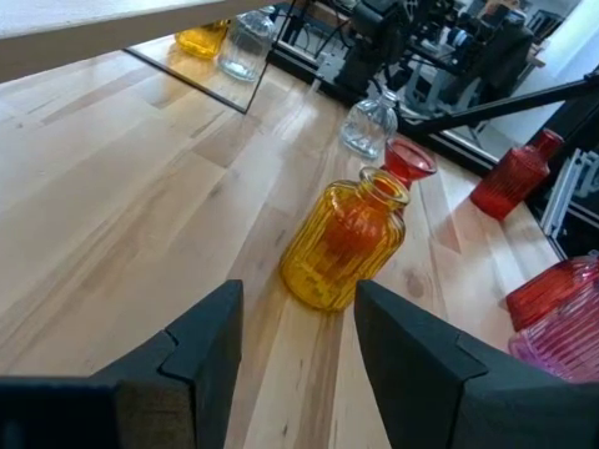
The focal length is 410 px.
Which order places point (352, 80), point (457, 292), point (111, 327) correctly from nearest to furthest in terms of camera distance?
point (111, 327) → point (457, 292) → point (352, 80)

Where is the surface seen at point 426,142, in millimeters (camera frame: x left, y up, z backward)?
(-216, 141, -715)

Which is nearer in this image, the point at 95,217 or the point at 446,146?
the point at 95,217

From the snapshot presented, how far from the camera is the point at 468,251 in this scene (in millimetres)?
474

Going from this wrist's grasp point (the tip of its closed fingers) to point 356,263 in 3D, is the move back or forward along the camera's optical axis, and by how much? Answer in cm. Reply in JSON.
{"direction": "forward", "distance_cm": 14.9}

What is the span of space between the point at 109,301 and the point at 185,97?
0.29 m

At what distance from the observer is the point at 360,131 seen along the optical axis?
54.7cm

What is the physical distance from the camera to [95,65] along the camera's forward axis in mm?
403

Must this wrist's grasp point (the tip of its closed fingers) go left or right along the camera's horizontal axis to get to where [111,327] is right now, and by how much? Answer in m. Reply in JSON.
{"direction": "left", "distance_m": 0.100}

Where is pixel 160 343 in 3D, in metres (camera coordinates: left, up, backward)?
(0.024, -0.020, -0.067)

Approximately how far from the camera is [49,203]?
0.795ft

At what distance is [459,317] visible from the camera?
363 mm

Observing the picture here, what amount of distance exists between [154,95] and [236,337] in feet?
1.27

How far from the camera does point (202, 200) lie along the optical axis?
31.8 centimetres

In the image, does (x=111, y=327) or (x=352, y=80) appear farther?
(x=352, y=80)

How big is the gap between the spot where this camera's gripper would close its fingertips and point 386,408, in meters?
0.03

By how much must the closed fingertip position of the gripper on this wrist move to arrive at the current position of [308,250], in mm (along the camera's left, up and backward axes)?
(-4, 3, -159)

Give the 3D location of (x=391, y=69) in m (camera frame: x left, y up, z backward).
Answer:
(-0.150, 0.257, -0.681)

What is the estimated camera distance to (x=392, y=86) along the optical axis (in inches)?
27.80

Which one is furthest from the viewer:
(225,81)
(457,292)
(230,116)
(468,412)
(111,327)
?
(225,81)

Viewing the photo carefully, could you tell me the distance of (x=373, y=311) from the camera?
0.09m

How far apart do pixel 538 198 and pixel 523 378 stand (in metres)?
0.74

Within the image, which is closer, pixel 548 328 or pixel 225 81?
pixel 548 328

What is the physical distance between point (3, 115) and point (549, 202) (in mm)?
737

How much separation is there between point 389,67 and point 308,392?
58.6 centimetres

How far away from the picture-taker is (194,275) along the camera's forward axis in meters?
0.26
